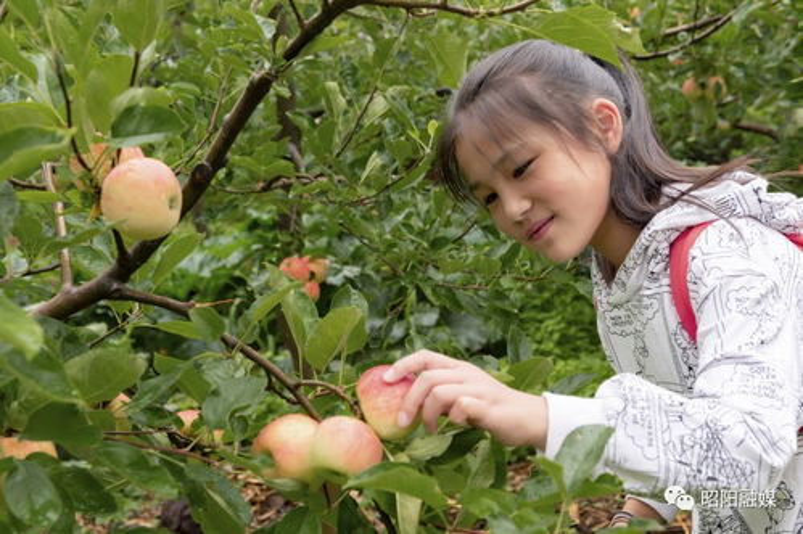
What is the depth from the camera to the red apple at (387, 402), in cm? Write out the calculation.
Edges: (384, 364), (384, 439)
Real span parallel to the image plane: about 6.3 cm
Span in pixels = 439 - 364 = 75 px
Focal length: about 960 px
Depth = focal length * real span / span in pixels = 960 * 6.3 / 75 = 80.6 cm
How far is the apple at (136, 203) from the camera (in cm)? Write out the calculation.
Edges: (141, 157), (141, 241)
Real span parallel to the image plane: about 7.0 cm
Span in pixels = 241 - 157 = 84 px
Depth = focal length * real span / span in pixels = 960 * 7.0 / 84 = 80.0 cm
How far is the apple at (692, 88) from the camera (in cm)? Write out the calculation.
Edges: (686, 78), (697, 97)
Real span parallel to the image plane: about 7.2 cm
Span in pixels = sqrt((697 - 686)^2 + (97 - 78)^2) = 22 px
Depth = focal length * real span / span in pixels = 960 * 7.2 / 22 = 314.2 cm
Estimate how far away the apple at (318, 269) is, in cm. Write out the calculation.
Edges: (317, 257), (317, 281)
Real span parallel to the image plane: about 5.4 cm
Span in pixels = 281 - 257 = 24 px
Depth = focal length * real span / span in pixels = 960 * 5.4 / 24 = 216.0 cm
